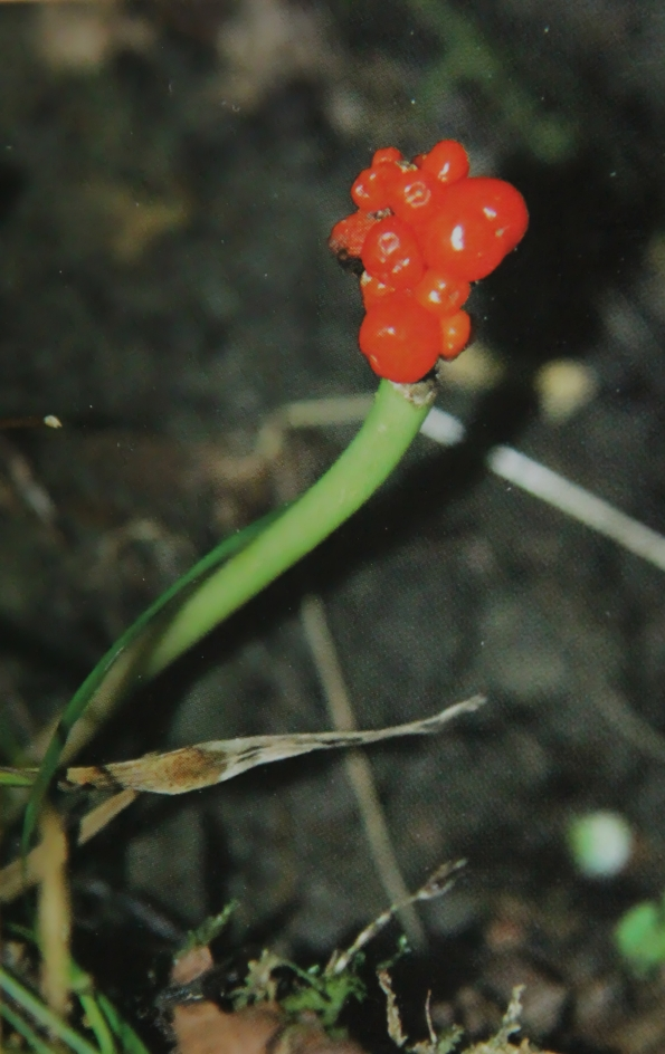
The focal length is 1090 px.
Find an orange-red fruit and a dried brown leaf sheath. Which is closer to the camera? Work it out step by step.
Orange-red fruit: pixel (475, 228), depth ≈ 18.2 cm
Dried brown leaf sheath: pixel (241, 756), depth ≈ 21.5 cm
Compare the depths: 18.2 < 21.5
Closer: orange-red fruit
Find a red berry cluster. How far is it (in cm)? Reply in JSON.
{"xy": [424, 254], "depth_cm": 18.9}
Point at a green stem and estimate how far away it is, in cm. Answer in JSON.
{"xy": [245, 568], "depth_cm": 22.2}
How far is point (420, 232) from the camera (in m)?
0.188
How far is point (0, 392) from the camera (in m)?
0.326
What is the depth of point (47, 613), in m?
0.294
